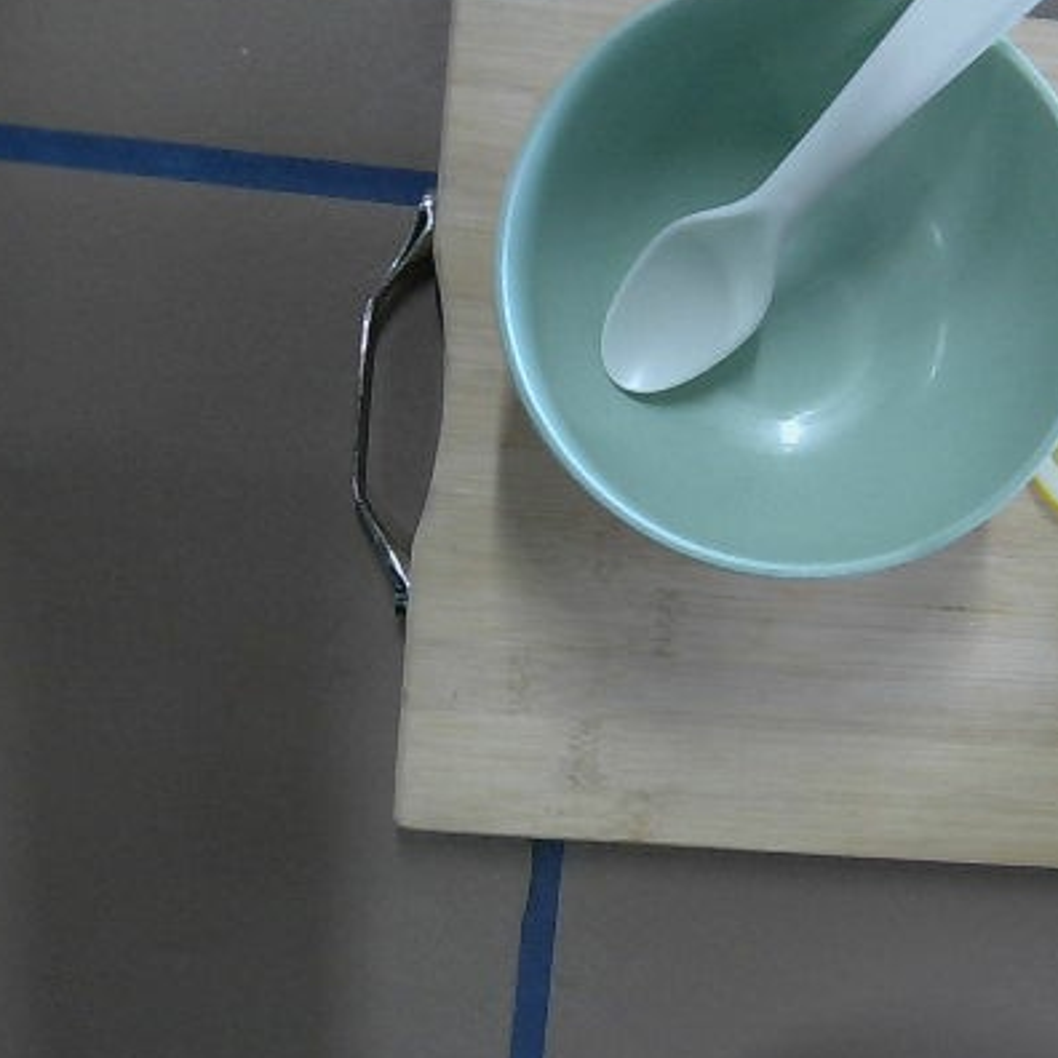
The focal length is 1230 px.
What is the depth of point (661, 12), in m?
0.27
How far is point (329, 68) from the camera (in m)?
0.34
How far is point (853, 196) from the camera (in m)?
0.32
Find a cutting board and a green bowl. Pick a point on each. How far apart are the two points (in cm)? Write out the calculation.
Cutting board: pixel (674, 720), depth ~ 34.9 cm
Green bowl: pixel (866, 423), depth ~ 32.2 cm
Gap in the image plane ~ 9.5 cm
Depth gap = 34.9 - 32.2 = 2.7 cm
Straight-line distance = sqrt(gap in the image plane**2 + depth gap**2) = sqrt(9.5**2 + 2.7**2) = 9.9 cm
